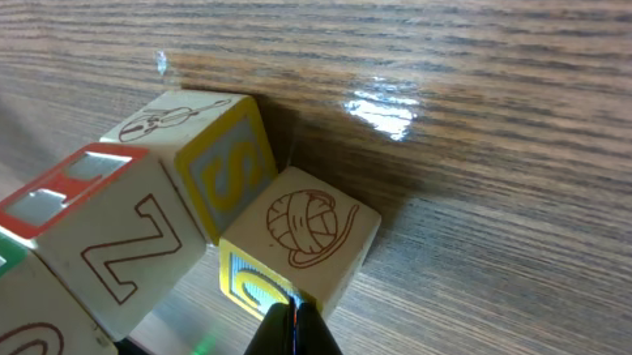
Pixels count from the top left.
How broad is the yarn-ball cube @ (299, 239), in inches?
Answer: Approximately 1.2 inches
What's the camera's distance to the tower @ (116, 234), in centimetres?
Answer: Approximately 8.6 centimetres
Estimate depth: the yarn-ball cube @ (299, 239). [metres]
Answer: Approximately 0.101 metres
